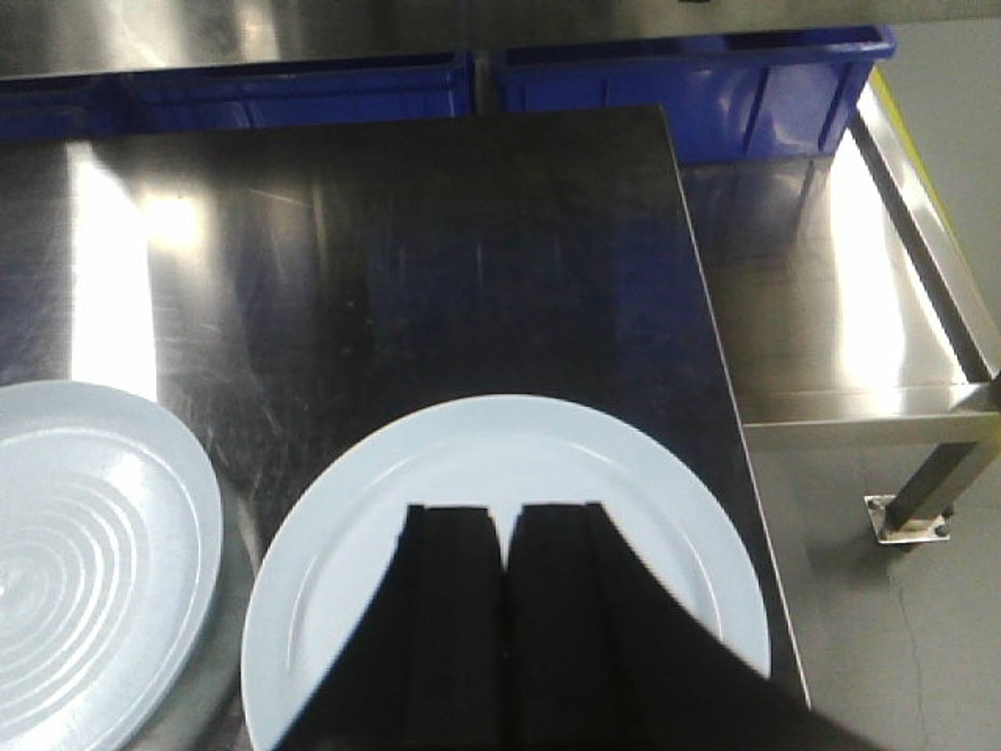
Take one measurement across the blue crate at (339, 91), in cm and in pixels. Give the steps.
Actual size ≈ 40.9 cm
Edges: (133, 104), (472, 83)
Size in the image = √((472 − 133)² + (104 − 83)²) = 340 px
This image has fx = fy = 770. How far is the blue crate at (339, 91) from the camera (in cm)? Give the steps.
Depth = focal length × actual size ÷ size in the image = 770 × 40.9 ÷ 340 = 92.6 cm
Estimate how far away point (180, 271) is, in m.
0.415
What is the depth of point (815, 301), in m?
0.924
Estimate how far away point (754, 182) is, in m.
1.068
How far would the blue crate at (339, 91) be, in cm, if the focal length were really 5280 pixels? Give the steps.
Depth = focal length × actual size ÷ size in the image = 5280 × 40.9 ÷ 340 = 635.2 cm
